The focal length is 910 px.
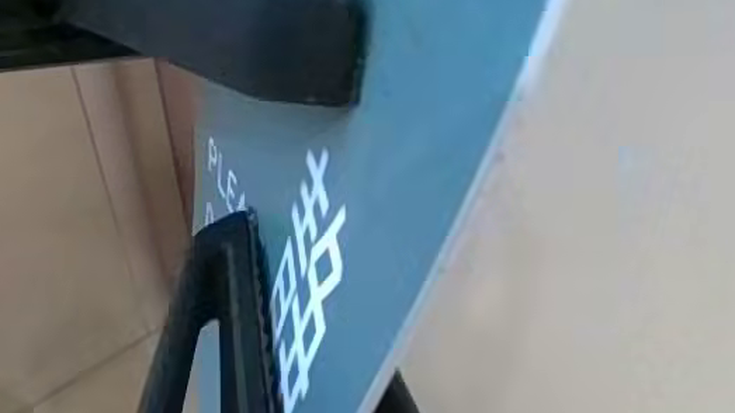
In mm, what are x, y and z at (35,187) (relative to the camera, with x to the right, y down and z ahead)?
(-331, -22, 873)

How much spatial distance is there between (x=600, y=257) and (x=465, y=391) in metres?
0.192

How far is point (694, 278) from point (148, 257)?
769 mm

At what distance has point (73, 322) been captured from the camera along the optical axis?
40.01 inches

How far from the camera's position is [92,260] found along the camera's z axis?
986 millimetres

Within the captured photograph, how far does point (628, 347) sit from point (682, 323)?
39mm

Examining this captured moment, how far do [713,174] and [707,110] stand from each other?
0.026 metres

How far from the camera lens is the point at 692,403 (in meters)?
0.436

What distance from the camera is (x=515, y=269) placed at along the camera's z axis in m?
0.476

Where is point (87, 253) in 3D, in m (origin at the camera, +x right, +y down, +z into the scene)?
(-0.309, 0.050, 0.973)

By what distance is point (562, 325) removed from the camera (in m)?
0.474

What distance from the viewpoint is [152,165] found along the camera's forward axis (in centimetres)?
105.2

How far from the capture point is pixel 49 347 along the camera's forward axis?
3.319 ft

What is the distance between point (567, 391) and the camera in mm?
503

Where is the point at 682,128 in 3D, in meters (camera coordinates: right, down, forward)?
(0.108, -0.026, 0.356)

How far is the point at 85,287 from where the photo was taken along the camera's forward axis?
1.000 metres

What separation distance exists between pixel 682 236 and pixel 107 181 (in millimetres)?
690
